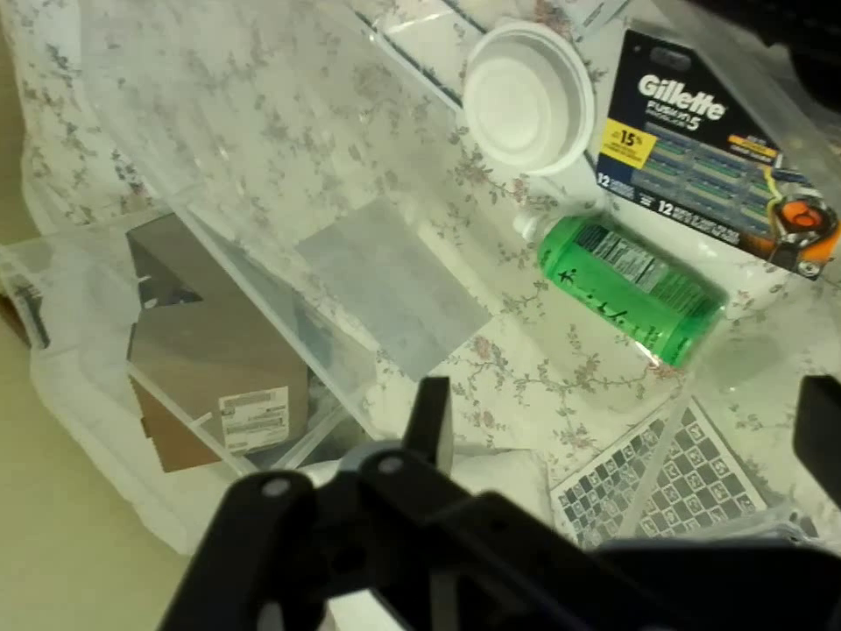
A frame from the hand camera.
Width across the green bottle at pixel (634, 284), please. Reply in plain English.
I'd put it at 0.070 metres.
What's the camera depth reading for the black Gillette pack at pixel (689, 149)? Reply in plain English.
About 0.450 metres from the camera.
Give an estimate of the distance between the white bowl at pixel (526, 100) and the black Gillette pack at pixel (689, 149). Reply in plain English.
Close to 0.133 metres.
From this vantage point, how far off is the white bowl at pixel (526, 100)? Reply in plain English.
Maybe 0.499 metres.
